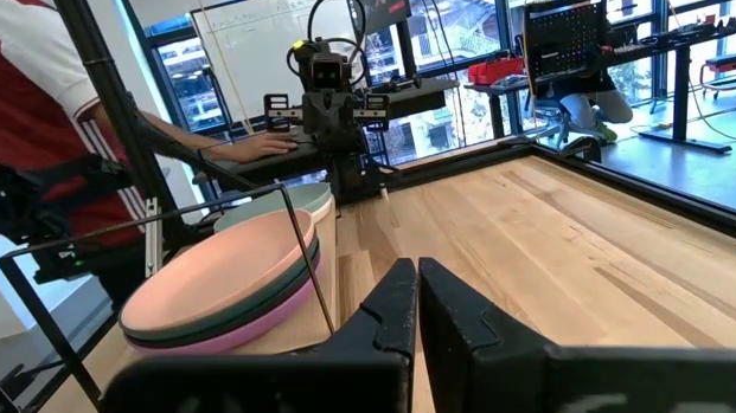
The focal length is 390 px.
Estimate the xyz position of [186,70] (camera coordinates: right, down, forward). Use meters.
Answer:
(-1.534, -1.154, 3.279)

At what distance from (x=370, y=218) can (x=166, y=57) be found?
3.352 meters

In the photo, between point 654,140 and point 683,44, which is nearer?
point 683,44

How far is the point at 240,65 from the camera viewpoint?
10.045 ft

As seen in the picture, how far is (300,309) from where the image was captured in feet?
1.178

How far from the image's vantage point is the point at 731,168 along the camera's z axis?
220.4 centimetres

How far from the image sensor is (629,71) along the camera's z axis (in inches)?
138.88

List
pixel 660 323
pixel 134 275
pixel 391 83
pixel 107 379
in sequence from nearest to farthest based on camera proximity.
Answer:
1. pixel 660 323
2. pixel 107 379
3. pixel 134 275
4. pixel 391 83

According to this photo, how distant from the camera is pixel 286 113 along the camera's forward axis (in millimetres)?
590

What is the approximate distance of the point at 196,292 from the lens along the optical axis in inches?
15.99

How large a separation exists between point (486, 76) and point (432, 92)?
177.2 centimetres

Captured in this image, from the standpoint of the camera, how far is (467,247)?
0.489m

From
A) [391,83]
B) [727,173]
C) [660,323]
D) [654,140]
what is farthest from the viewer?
[654,140]

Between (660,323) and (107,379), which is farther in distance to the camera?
(107,379)

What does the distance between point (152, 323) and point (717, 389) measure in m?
0.367

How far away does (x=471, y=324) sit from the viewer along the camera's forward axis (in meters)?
0.066

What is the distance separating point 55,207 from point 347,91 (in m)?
0.623

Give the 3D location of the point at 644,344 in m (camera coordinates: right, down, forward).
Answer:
(0.212, 0.106, 0.286)

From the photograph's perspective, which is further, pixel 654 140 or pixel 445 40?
pixel 445 40

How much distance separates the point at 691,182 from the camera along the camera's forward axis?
7.123 ft

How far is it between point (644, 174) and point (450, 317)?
117.25 inches

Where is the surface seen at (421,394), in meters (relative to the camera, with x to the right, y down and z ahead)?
(0.042, 0.147, 0.296)

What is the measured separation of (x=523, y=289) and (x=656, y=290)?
0.113m
